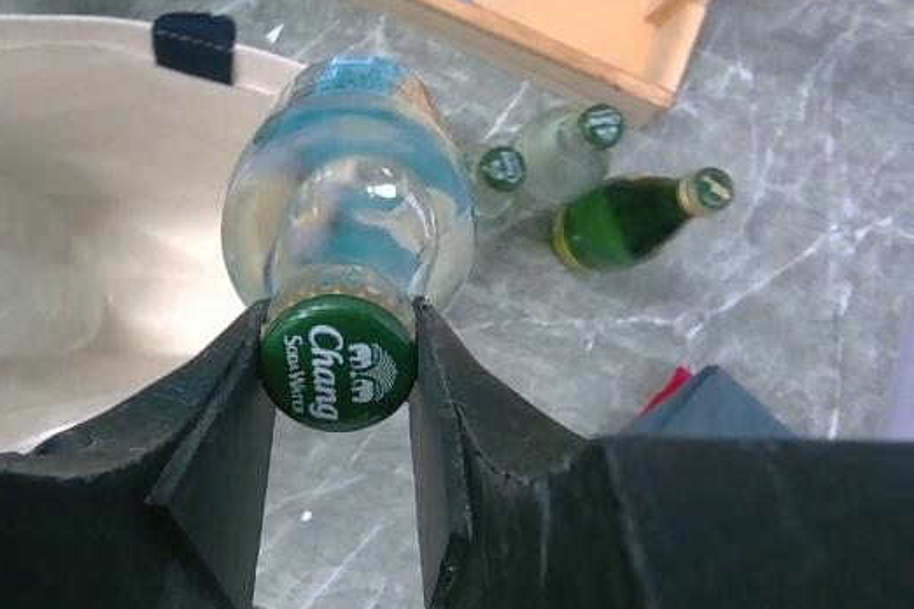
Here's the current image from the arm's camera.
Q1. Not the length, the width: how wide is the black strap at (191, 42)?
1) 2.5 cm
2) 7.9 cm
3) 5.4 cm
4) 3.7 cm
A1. 4) 3.7 cm

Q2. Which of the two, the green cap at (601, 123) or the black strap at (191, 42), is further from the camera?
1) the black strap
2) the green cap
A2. 2) the green cap

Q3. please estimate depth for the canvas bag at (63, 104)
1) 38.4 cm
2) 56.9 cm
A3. 1) 38.4 cm

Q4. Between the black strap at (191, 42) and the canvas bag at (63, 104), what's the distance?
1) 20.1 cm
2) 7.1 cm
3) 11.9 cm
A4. 3) 11.9 cm

